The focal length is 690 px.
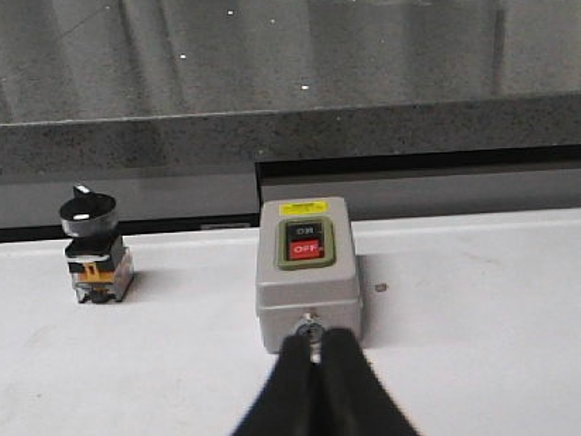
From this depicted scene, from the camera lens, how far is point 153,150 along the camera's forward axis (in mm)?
499

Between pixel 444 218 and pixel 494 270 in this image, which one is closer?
pixel 494 270

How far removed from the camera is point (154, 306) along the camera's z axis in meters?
0.452

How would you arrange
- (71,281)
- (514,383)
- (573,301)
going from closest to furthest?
(514,383)
(573,301)
(71,281)

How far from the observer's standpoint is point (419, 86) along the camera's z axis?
0.508m

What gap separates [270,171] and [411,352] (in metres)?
0.201

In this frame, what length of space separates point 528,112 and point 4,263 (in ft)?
1.276

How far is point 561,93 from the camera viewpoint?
470 mm

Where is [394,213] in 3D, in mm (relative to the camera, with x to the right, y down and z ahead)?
(81, -3, 538)

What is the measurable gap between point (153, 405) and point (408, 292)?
170 millimetres

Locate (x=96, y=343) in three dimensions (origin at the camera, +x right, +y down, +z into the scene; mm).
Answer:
(-116, 75, 424)

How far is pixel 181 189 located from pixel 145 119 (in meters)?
0.067

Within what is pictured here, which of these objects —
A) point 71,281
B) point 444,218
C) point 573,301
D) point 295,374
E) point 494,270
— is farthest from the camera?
point 444,218

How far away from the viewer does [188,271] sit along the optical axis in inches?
19.15

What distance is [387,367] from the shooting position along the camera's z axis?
382 mm

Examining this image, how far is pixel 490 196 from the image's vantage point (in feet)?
1.729

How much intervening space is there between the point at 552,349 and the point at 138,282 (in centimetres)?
26.7

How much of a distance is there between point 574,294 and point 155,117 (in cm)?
30.1

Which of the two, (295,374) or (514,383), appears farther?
(514,383)

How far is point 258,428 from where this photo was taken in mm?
83

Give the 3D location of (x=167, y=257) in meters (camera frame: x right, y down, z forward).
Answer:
(-0.089, 0.028, 0.506)

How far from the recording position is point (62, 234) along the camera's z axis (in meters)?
0.554

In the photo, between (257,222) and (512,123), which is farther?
(257,222)
